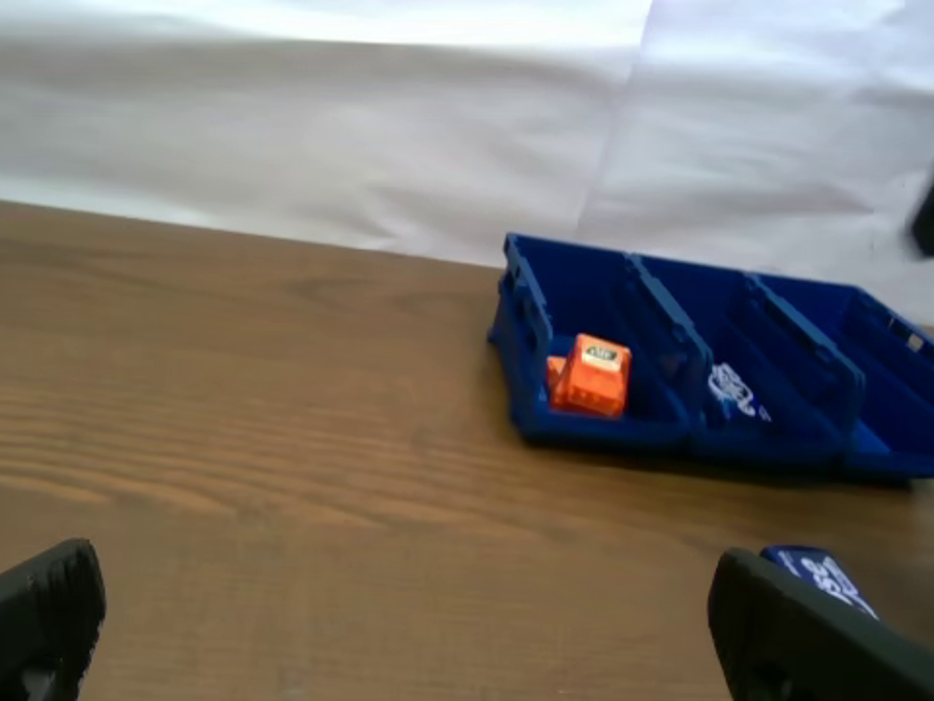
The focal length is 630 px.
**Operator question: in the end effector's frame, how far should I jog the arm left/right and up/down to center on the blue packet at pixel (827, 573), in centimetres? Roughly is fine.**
right 20cm, then down 16cm

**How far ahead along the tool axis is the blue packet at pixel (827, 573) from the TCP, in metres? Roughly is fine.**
0.17m

